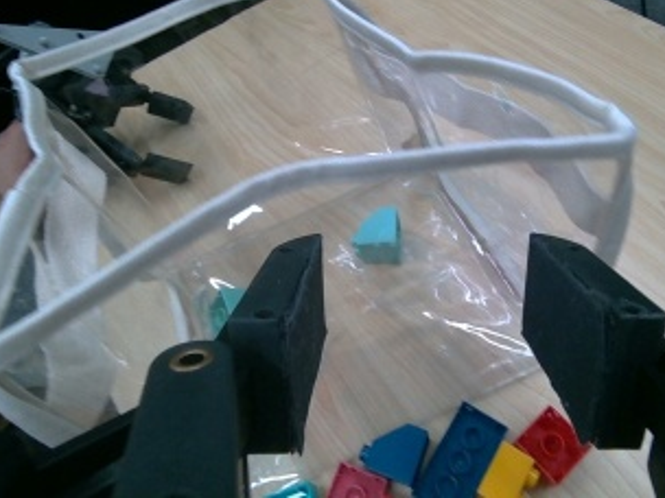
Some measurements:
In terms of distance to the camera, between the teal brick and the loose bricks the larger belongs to the teal brick.
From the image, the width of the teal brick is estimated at 3.5 centimeters.
